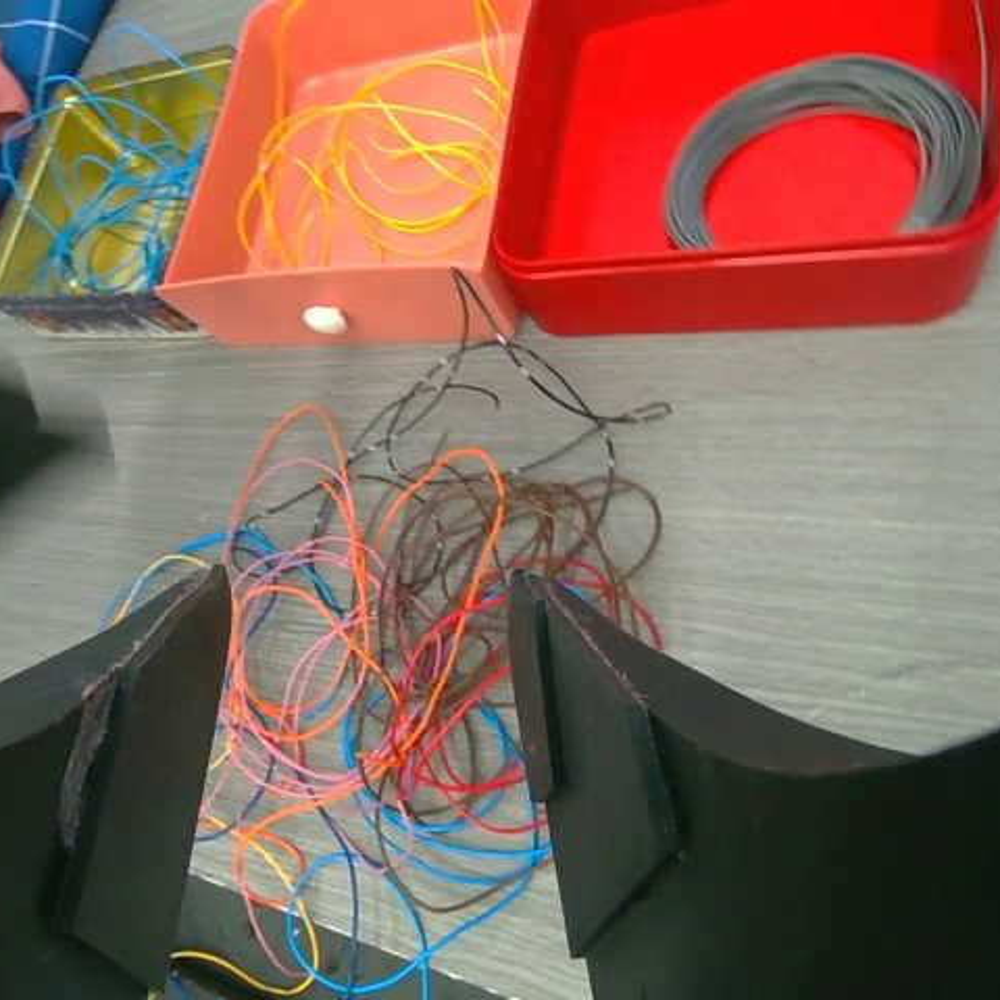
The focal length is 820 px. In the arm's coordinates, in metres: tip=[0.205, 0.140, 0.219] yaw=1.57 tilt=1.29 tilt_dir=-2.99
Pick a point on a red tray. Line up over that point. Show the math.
Red tray: pixel (619, 73)
Going straight down, the gripper lands at: (620, 719)
Gap right in the picture: about 0.036 m
Gap up in the picture: about 0.320 m
Picture right, in the arm's axes = (cos(yaw), sin(yaw)) = (cos(1.57), sin(1.57)) = (0.001, 1.000)
Picture up, in the arm's axes = (-sin(yaw), cos(yaw)) = (-1.000, 0.001)
Move = gap right * picture right + gap up * picture up = 0.036 * (0.001, 1.000) + 0.320 * (-1.000, 0.001) = (-0.320, 0.036) m
Target = tip + move = (0.205, 0.140) + (-0.320, 0.036) = (-0.115, 0.176) m
Length of the move = sqrt((-0.320)^2 + 0.036^2) = 0.322 m
Lined up to begin with (within 0.02 m)? 0.322 >= 0.02, so no
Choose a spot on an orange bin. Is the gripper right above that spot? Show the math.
Orange bin: pixel (346, 192)
Going straight down, the gripper lands at: (620, 719)
Gap right in the picture: about -0.125 m
Gap up in the picture: about 0.308 m
Picture right, in the arm's axes = (cos(yaw), sin(yaw)) = (cos(1.57), sin(1.57)) = (0.001, 1.000)
Picture up, in the arm's axes = (-sin(yaw), cos(yaw)) = (-1.000, 0.001)
Move = gap right * picture right + gap up * picture up = -0.125 * (0.001, 1.000) + 0.308 * (-1.000, 0.001) = (-0.308, -0.125) m
Target = tip + move = (0.205, 0.140) + (-0.308, -0.125) = (-0.103, 0.015) m
Length of the move = sqrt((-0.308)^2 + (-0.125)^2) = 0.332 m
Lined up (within 0.02 m)? 0.332 >= 0.02, so no
